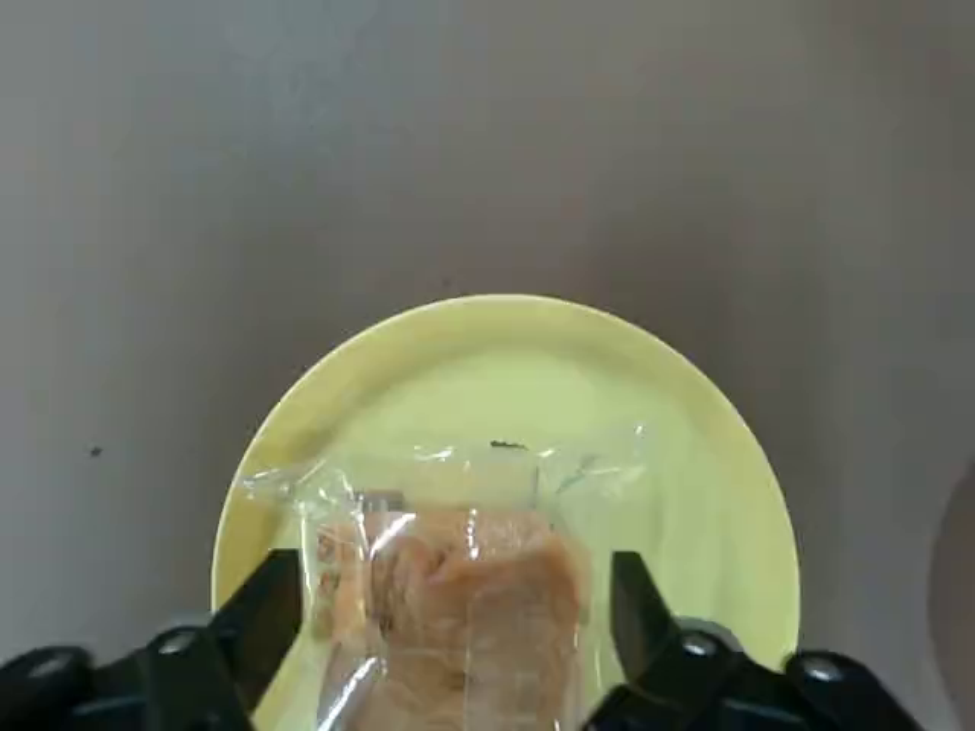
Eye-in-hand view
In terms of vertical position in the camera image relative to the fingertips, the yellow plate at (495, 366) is further up.
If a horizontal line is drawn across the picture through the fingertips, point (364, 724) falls below it.
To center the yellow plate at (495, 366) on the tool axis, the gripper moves 9 mm right and 47 mm up.
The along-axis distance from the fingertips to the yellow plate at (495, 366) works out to 55 mm.
